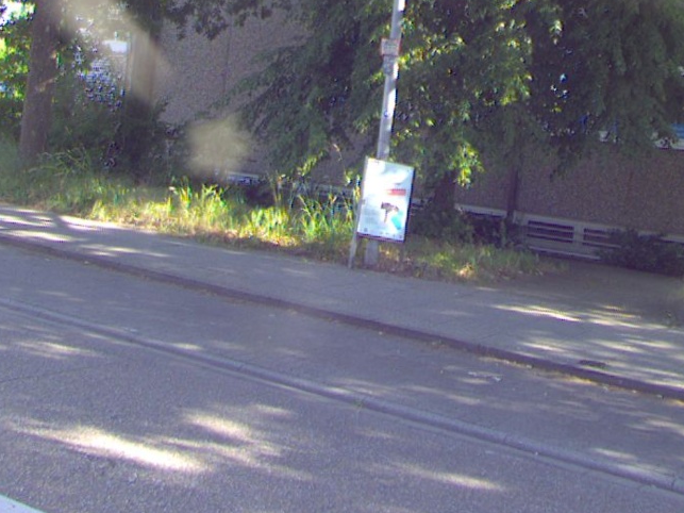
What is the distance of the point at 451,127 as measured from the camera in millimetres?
13843

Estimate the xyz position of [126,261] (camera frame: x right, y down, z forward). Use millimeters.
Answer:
(-2246, 36, 10996)

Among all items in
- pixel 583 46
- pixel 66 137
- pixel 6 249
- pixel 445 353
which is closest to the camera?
pixel 445 353

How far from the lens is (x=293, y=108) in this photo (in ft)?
49.2

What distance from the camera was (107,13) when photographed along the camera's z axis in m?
22.6

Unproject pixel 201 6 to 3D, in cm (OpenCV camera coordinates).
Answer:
(-291, -500, 2147)

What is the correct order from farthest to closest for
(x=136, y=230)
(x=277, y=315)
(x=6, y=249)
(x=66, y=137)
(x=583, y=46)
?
(x=66, y=137)
(x=583, y=46)
(x=136, y=230)
(x=6, y=249)
(x=277, y=315)

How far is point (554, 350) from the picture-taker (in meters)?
8.84

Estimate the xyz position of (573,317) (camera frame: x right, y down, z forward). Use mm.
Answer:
(2292, 568, 10482)

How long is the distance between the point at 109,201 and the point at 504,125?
5.50 m

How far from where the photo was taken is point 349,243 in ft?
43.1

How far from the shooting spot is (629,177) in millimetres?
19563

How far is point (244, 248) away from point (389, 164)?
206 cm

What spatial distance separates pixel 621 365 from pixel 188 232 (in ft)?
21.3

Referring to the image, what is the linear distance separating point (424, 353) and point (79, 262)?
422 cm

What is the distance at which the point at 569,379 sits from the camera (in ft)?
27.1

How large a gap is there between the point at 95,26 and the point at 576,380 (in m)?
20.5

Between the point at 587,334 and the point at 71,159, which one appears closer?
the point at 587,334

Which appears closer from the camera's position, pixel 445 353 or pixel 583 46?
pixel 445 353

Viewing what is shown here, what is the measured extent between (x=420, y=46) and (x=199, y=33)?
9541 mm

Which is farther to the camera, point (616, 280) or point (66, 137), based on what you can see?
point (66, 137)

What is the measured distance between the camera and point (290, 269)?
11621 millimetres

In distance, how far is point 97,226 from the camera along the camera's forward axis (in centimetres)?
1343
